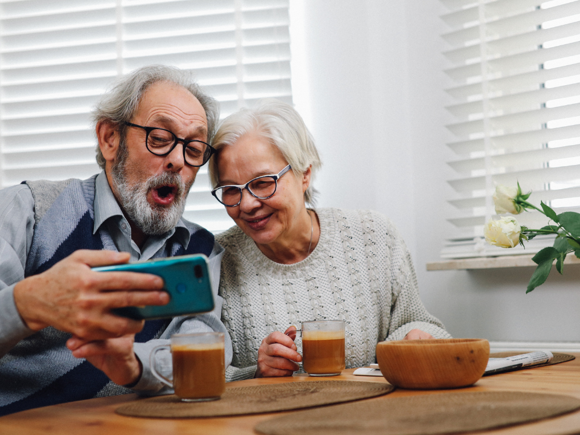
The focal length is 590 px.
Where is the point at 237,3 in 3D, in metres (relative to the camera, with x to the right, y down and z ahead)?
(-0.19, -0.75, 2.08)

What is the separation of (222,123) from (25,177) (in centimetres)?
97

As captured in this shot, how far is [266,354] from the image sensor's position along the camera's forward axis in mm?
1263

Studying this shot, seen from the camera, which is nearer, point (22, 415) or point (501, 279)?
point (22, 415)

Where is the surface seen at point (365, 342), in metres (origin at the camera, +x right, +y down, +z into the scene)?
(0.21, 0.34, 1.60)

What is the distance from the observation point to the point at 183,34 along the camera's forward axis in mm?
2107

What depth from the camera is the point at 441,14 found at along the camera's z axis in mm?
2018

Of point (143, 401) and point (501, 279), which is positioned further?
point (501, 279)

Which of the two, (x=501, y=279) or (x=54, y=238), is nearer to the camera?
(x=54, y=238)

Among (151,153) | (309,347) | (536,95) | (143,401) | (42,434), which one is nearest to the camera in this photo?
(42,434)

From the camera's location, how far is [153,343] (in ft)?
3.76

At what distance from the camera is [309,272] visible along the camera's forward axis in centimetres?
162

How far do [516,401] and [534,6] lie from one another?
58.4 inches

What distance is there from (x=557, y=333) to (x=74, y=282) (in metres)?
1.44

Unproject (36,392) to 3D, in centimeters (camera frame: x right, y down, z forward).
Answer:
(-53, 36, 123)

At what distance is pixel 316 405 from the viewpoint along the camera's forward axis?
0.83m

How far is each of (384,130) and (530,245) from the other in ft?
2.03

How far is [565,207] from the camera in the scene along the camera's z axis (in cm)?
177

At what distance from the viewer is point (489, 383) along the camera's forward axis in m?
0.98

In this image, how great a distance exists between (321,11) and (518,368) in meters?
1.39

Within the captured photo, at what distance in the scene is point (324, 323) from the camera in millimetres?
1179

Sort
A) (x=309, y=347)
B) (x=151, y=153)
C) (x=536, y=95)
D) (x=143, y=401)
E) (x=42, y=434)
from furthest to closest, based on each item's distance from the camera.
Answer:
(x=536, y=95) → (x=151, y=153) → (x=309, y=347) → (x=143, y=401) → (x=42, y=434)

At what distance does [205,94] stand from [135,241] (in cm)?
45
